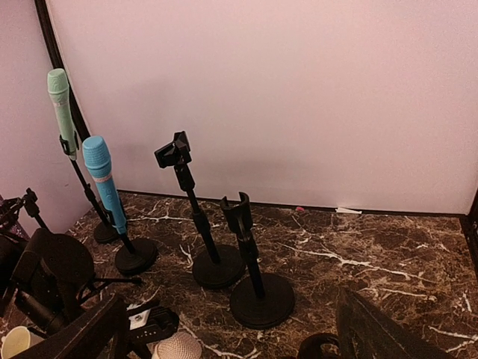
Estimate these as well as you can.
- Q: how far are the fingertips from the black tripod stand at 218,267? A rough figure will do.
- ~0.41m
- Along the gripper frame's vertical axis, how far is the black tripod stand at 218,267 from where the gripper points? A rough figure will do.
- 0.27m down
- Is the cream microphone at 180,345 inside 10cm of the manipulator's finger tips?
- no
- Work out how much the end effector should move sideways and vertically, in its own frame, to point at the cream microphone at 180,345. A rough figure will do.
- 0.06m left, 0.18m down
